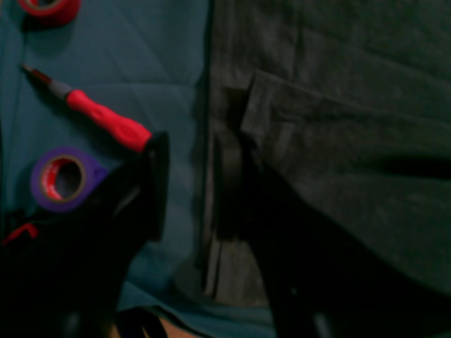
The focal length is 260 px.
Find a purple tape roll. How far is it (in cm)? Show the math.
Position in the image: (64, 156)
Edges: (39, 205), (85, 152)
Span in the image = sqrt((85 - 39)^2 + (205 - 152)^2) = 70 px
Real span ≈ 5.0 cm
Distance = focal length * real span / span in the image = 260 * 5.0 / 70 = 18.6 cm
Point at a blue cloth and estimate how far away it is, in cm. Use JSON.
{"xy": [127, 54], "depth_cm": 21.9}
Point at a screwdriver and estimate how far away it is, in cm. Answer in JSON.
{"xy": [131, 134], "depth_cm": 19.4}
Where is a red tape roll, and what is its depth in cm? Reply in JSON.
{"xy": [54, 14], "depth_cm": 21.5}
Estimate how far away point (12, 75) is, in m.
0.227
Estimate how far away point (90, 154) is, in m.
0.208
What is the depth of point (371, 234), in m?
0.170
